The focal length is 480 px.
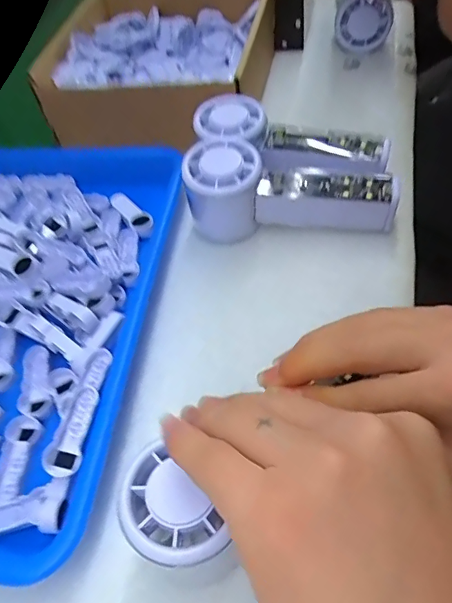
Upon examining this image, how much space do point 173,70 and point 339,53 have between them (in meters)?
0.184

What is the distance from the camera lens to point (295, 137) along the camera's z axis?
38.4 centimetres

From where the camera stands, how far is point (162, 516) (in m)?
0.207

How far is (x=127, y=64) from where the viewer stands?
0.507 m

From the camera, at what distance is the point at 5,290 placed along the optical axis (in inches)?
13.62

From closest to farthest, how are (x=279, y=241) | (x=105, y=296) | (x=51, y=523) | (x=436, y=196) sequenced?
(x=51, y=523) → (x=105, y=296) → (x=279, y=241) → (x=436, y=196)

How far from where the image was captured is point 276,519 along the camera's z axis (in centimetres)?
13.7

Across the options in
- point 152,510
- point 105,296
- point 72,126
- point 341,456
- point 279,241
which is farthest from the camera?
point 72,126

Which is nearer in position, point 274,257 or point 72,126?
point 274,257

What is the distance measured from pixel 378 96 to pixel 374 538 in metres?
0.456

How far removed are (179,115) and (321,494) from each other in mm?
357

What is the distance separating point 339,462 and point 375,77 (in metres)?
0.464

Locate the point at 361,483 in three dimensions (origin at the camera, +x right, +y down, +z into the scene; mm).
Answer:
(40, 53, 140)

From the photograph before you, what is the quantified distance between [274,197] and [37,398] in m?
0.216

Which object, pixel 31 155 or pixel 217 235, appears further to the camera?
pixel 31 155

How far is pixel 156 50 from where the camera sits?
1.725 ft

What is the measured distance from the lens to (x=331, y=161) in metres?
0.378

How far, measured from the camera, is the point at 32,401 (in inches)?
12.20

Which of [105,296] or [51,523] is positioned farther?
[105,296]

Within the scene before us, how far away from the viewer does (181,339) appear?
1.075 ft

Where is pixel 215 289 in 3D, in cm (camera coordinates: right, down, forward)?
(-0.7, -0.8, 34.9)

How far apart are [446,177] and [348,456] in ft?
1.628

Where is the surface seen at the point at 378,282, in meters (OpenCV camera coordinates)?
(0.107, -0.013, 0.335)
